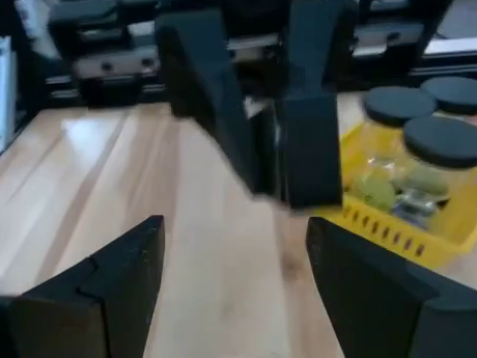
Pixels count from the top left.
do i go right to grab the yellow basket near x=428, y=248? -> yes
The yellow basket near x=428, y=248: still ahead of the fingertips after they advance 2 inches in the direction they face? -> yes
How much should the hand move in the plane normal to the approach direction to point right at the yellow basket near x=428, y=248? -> right 4.9 inches, down 2.3 inches
